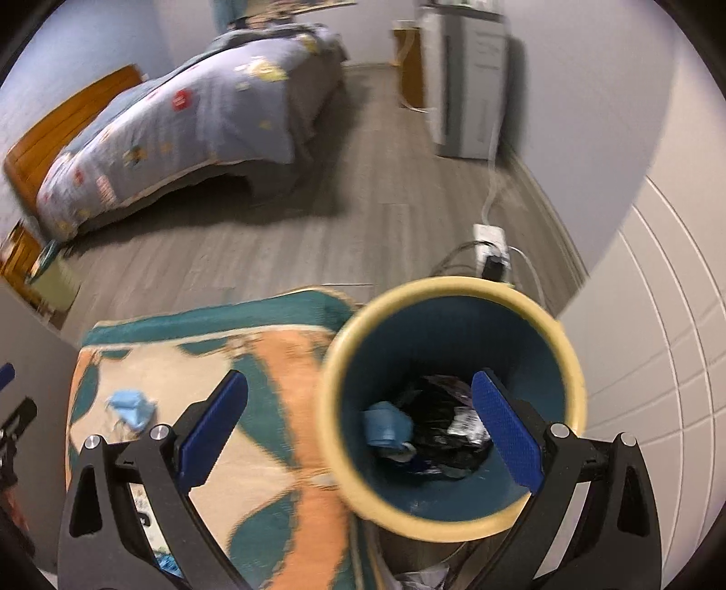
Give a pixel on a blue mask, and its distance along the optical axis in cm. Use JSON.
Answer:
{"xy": [386, 429], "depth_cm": 33.7}

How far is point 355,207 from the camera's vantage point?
0.807m

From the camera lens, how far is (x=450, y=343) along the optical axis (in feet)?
1.122

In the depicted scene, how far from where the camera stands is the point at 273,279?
68.4cm

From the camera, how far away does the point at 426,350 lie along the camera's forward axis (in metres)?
0.354

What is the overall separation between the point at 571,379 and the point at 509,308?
0.104m

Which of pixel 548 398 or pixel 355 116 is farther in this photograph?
pixel 355 116

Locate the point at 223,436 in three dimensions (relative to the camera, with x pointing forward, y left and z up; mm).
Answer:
(83, 49, -50)

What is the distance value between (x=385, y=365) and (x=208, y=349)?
0.218m

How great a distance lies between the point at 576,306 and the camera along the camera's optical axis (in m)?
0.360

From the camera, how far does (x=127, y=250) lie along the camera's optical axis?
2.943 feet

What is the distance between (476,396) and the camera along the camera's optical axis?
10.6 centimetres

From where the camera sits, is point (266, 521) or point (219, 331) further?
point (219, 331)

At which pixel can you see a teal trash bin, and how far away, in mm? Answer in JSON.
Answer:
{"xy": [453, 400], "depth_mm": 400}

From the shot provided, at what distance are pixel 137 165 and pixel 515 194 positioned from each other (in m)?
1.374

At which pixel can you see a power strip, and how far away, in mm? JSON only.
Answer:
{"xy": [492, 237], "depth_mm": 640}

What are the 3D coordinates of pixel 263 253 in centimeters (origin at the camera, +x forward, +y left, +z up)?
(74.3, 26.9, 12.1)

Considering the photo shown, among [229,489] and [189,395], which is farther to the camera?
[189,395]

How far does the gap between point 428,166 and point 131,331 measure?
989mm

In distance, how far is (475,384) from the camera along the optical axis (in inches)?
4.25
